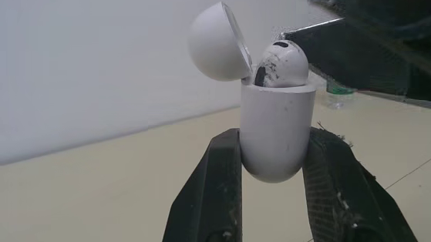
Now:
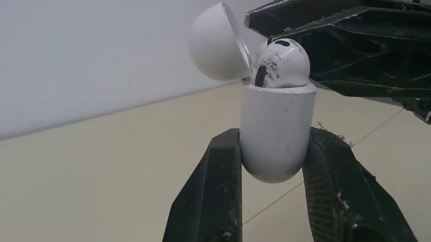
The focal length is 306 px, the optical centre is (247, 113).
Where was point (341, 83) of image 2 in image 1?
moved
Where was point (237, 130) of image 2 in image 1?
on the gripper
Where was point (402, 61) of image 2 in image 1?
moved
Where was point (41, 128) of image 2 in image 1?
[126, 133]
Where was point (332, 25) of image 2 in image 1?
moved
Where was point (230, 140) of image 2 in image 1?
on the gripper
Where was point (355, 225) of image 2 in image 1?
on the gripper
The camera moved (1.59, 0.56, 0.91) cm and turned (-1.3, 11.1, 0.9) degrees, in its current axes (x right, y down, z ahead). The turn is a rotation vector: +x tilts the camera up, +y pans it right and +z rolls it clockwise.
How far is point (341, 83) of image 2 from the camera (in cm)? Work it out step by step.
In image 1: it moved, so can't triangulate
Depth by eye ≈ 9.2 cm
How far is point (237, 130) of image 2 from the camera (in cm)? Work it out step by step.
In image 1: it moves with the camera, so can't triangulate
Depth by eye ≈ 9.2 cm
